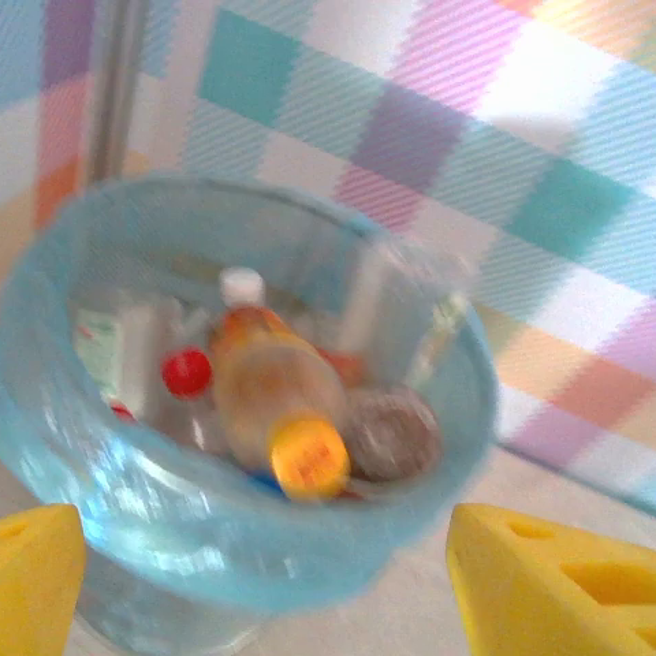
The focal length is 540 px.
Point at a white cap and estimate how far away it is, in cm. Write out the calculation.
Pixel: (239, 284)
Edges: (221, 287), (264, 285)
Span in pixels = √((264 - 221)² + (287 - 285)²) = 43 px
True span ≈ 3.4 cm
Distance = focal length × true span / span in pixels = 540 × 3.4 / 43 = 42.7 cm
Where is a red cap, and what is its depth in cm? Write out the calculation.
Pixel: (187, 372)
Edges: (165, 384), (209, 362)
Span in pixels = √((209 - 165)² + (384 - 362)²) = 49 px
True span ≈ 2.9 cm
Distance = focal length × true span / span in pixels = 540 × 2.9 / 49 = 32.0 cm
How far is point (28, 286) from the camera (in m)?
0.24
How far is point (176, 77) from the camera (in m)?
0.55
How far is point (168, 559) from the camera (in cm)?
21.0
